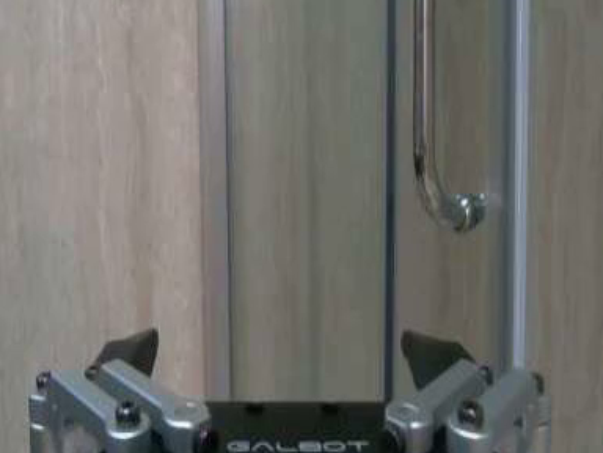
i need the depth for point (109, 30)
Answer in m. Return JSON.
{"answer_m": 0.62}
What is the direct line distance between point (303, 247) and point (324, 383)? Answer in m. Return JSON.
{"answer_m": 0.17}
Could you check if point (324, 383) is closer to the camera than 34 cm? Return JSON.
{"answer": false}
